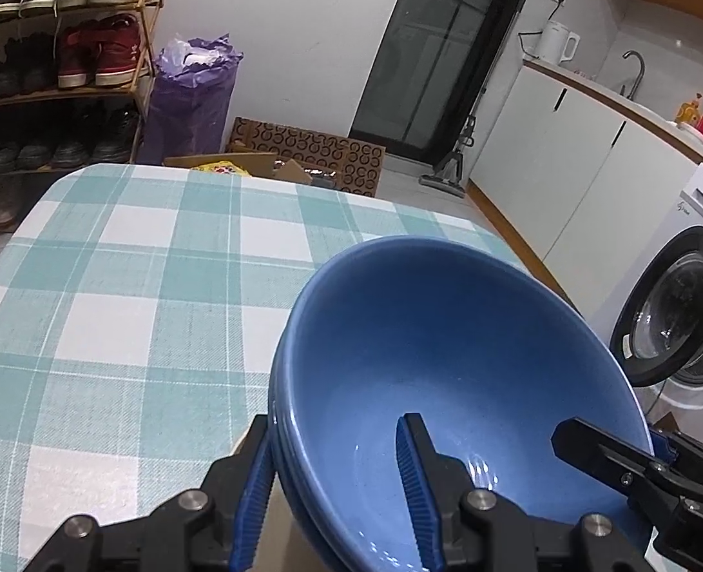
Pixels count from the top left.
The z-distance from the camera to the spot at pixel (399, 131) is 1968 millimeters.
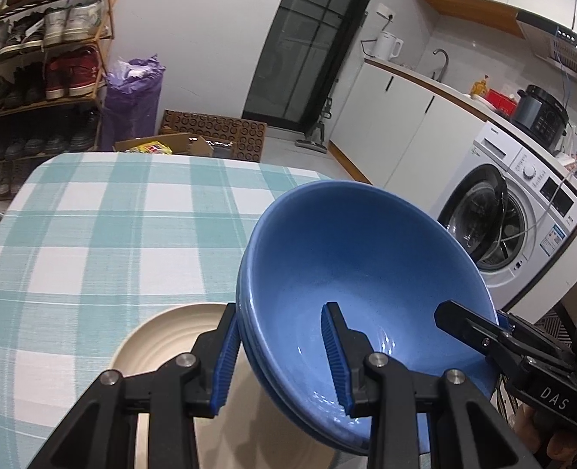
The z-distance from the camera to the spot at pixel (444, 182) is 1192 millimeters.
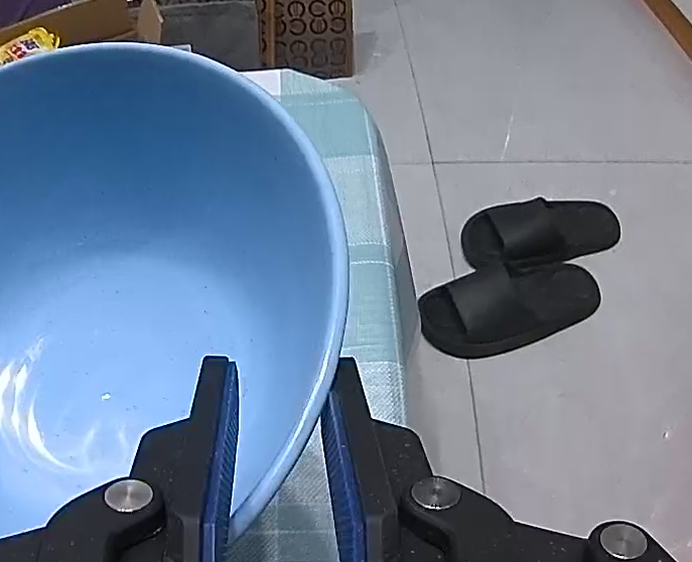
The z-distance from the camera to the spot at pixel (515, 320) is 824 millimeters.
